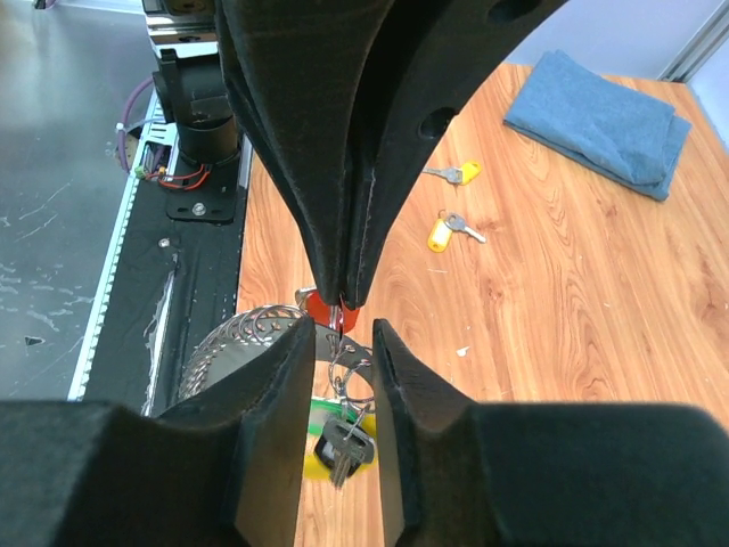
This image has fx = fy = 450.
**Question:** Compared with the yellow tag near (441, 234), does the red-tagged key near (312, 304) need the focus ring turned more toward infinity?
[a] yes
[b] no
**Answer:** b

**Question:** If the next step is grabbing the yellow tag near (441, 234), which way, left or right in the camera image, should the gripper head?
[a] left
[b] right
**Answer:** b

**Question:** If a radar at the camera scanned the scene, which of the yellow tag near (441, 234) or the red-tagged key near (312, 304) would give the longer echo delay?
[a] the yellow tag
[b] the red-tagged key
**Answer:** a

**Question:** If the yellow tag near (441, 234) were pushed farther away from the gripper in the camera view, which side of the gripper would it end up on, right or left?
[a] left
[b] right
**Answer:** b

